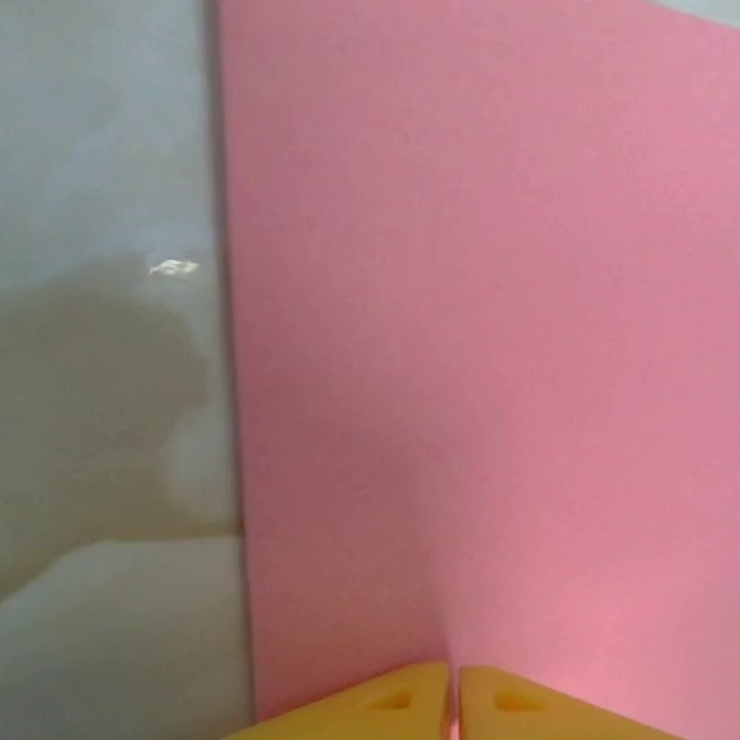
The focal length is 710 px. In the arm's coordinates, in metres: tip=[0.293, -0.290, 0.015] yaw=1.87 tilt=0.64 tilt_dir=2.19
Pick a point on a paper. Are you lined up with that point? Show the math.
Paper: pixel (526, 221)
Spot straight below the gripper: (449, 693)
Offset right in the picture: about 0.011 m
Offset up in the picture: about 0.060 m
Picture right, in the arm's axes = (cos(yaw), sin(yaw)) = (cos(1.87), sin(1.87)) = (-0.295, 0.956)
Picture up, in the arm's axes = (-sin(yaw), cos(yaw)) = (-0.956, -0.295)
Move = offset right * picture right + offset up * picture up = 0.011 * (-0.295, 0.956) + 0.060 * (-0.956, -0.295) = (-0.061, -0.007) m
New position = tip + move = (0.293, -0.290) + (-0.061, -0.007) = (0.232, -0.297) m
Distance to move = sqrt((-0.061)^2 + (-0.007)^2) = 0.061 m
Lined up (within 0.02 m)? 0.061 >= 0.02, so no
